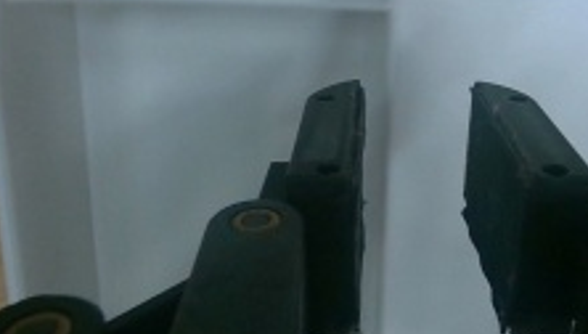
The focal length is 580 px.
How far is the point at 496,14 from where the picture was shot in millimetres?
120

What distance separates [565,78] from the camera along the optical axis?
122 mm

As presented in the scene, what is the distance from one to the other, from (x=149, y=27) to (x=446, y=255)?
8.8 cm

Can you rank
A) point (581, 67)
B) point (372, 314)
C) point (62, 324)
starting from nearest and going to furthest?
1. point (62, 324)
2. point (581, 67)
3. point (372, 314)

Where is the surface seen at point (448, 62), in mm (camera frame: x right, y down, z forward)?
(35, -23, 125)

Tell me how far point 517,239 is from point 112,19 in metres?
0.10

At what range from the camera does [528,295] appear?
76 mm

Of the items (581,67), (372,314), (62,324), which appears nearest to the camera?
(62,324)

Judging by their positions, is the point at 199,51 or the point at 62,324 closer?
the point at 62,324

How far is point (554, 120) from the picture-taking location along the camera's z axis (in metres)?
0.12

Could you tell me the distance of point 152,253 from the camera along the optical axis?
151mm

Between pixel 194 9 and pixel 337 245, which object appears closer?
pixel 337 245

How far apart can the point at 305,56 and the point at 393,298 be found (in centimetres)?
6.4

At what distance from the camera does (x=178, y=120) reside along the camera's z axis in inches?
5.45

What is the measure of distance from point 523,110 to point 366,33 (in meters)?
0.05

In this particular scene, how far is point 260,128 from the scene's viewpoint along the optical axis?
13.6cm

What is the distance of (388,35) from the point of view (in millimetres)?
125

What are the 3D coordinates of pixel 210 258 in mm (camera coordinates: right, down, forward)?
(-9, 10, 69)

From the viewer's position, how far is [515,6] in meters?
0.12

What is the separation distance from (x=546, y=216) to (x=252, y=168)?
3.16 inches

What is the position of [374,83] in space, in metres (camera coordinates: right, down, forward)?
(0.019, -0.019, 0.129)

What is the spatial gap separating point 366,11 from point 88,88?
0.07 m

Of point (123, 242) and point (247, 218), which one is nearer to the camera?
point (247, 218)
